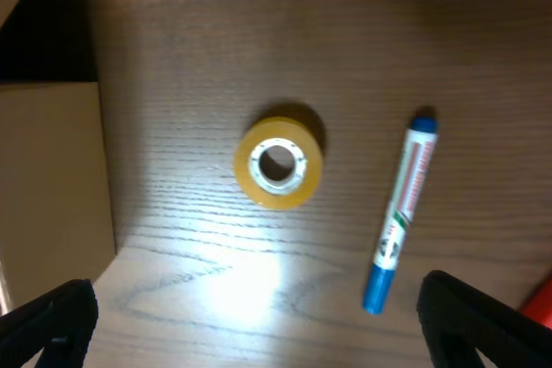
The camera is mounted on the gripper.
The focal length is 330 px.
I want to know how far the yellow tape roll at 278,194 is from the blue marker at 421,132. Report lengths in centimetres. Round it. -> 9 cm
